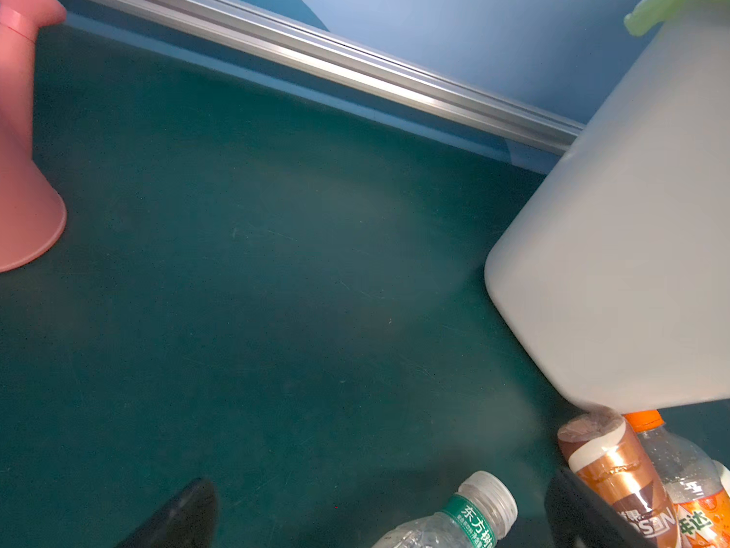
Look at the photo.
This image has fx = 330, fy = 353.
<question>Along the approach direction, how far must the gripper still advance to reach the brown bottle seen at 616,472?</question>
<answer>10.3 centimeters ahead.</answer>
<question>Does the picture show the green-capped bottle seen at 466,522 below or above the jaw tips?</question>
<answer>In the picture, the green-capped bottle seen at 466,522 is below the jaw tips.</answer>
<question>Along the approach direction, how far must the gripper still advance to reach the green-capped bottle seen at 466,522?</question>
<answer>6.8 centimeters ahead.</answer>
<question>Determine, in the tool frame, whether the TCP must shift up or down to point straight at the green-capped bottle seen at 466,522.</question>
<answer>Go down.</answer>
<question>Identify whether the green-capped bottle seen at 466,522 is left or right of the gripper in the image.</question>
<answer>Right for the green-capped bottle seen at 466,522.</answer>
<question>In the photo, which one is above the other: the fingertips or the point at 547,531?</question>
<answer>In the photo, the fingertips are above the point at 547,531.</answer>
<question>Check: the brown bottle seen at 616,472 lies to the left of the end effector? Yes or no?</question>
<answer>no</answer>
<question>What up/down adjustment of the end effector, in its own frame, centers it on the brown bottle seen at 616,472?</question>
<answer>It's 14.4 centimeters down.</answer>
